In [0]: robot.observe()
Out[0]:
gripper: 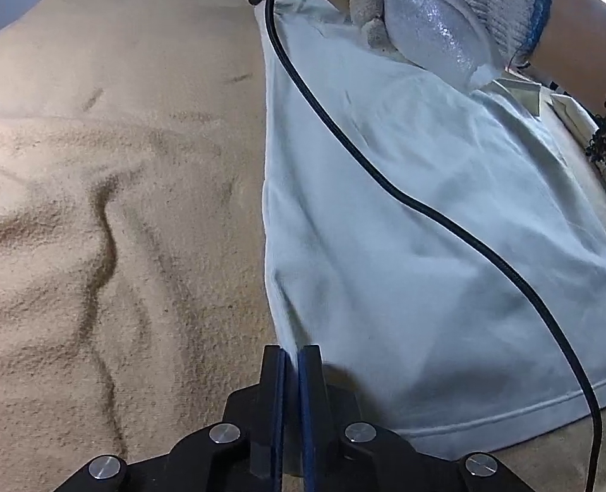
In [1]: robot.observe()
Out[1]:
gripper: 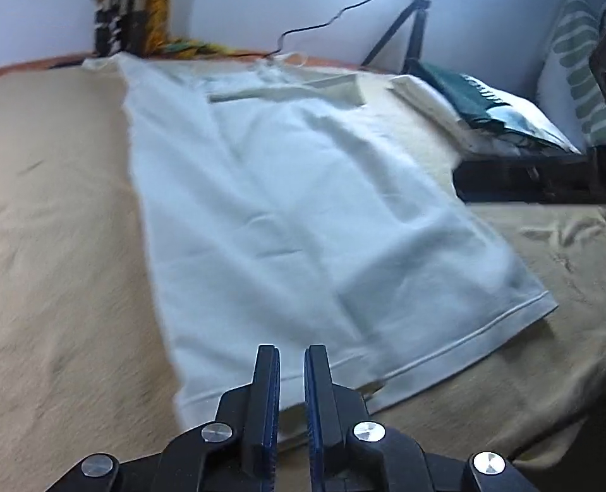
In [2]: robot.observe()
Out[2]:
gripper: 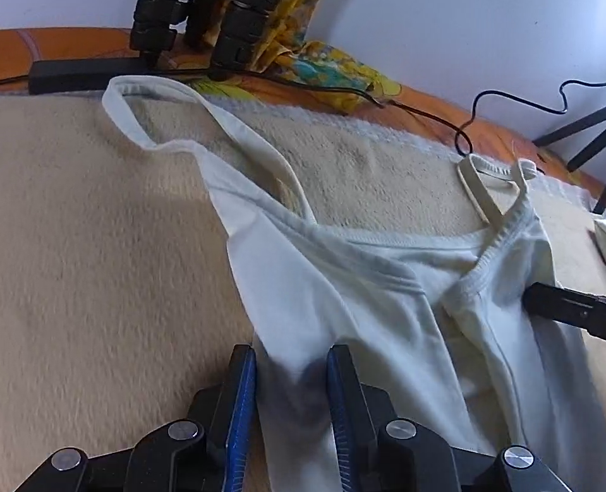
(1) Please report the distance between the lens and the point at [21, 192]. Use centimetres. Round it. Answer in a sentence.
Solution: The distance from the camera to the point at [21, 192] is 11 cm.
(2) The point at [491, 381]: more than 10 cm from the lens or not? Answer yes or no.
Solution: yes
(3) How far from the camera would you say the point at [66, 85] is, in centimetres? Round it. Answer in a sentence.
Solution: The distance from the camera to the point at [66, 85] is 15 cm.
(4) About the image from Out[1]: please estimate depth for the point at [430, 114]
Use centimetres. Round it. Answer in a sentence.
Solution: From where the picture was taken, the point at [430, 114] is about 47 cm away.
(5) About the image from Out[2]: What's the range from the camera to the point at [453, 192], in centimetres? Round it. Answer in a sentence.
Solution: The point at [453, 192] lies at roughly 22 cm from the camera.
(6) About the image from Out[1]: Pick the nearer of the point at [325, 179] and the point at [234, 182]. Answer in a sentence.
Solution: Of the point at [325, 179] and the point at [234, 182], the lower depth value goes to the point at [234, 182].
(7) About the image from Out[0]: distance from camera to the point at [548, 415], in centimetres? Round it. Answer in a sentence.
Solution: Relative to the camera, the point at [548, 415] sits at a depth of 15 cm.
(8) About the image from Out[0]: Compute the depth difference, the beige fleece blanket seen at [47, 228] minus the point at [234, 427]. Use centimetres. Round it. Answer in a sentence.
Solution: The depth of the beige fleece blanket seen at [47, 228] exceeds that of the point at [234, 427] by 5 cm.
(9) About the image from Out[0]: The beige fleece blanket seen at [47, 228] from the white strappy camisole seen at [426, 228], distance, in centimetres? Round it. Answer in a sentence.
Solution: The estimated distance from the white strappy camisole seen at [426, 228] to the beige fleece blanket seen at [47, 228] is 17 cm.
